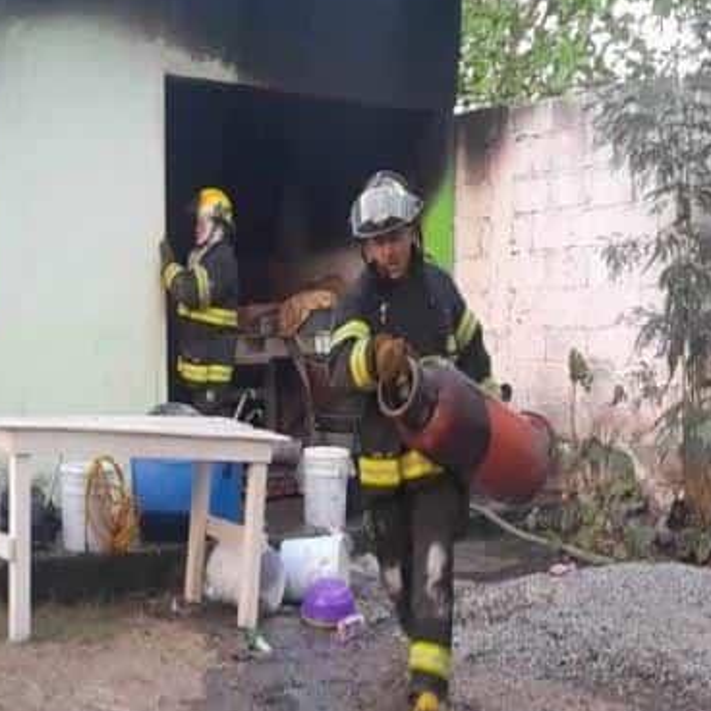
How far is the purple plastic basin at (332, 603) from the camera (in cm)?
480.5
